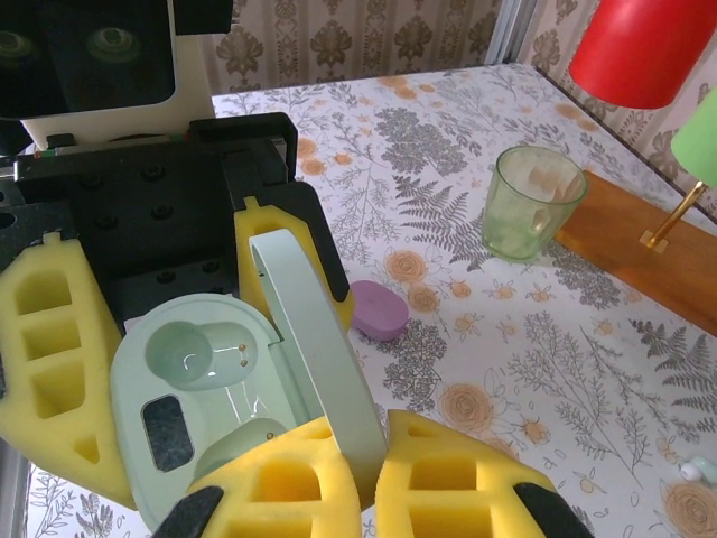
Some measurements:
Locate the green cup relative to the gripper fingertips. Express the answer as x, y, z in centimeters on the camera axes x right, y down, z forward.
(14.9, -9.2, 27.5)

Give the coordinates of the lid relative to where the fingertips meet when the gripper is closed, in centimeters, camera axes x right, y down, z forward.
(-0.9, -2.4, -1.8)

